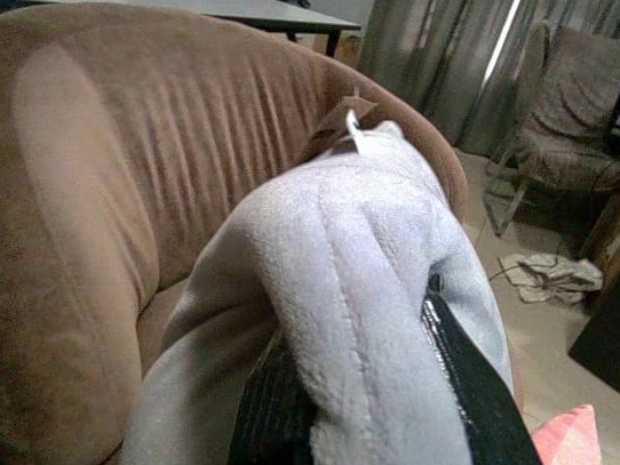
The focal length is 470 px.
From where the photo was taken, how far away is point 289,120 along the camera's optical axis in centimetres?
83.8

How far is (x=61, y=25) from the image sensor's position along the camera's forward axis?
59.2cm

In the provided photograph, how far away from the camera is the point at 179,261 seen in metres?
0.715

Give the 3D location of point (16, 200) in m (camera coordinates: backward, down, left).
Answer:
(-0.399, -0.027, 0.248)

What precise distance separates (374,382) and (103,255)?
450mm

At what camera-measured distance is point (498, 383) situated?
0.224 feet

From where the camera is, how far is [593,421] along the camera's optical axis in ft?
2.270

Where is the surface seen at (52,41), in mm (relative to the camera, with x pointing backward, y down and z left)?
(-565, -228, 307)

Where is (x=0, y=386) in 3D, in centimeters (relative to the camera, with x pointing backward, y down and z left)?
(-36.2, 11.9, 23.8)

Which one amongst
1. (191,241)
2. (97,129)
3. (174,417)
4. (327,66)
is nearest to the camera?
(174,417)

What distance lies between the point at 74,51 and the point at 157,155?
15.6cm

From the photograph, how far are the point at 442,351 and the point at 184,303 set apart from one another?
0.071m

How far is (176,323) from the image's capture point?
0.119 m

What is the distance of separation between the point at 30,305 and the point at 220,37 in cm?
56.1

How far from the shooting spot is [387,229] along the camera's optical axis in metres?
0.074

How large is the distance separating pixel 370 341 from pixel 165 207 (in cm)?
64.4

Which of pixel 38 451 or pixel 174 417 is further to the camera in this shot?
pixel 38 451

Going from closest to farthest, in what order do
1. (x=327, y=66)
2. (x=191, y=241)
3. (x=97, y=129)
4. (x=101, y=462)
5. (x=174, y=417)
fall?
1. (x=174, y=417)
2. (x=101, y=462)
3. (x=97, y=129)
4. (x=191, y=241)
5. (x=327, y=66)

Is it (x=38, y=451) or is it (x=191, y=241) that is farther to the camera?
(x=191, y=241)

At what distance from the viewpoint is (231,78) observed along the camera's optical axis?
76.8 centimetres

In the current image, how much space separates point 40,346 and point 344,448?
14.93 inches

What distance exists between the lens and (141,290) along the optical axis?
0.610 meters

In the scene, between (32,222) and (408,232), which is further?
(32,222)
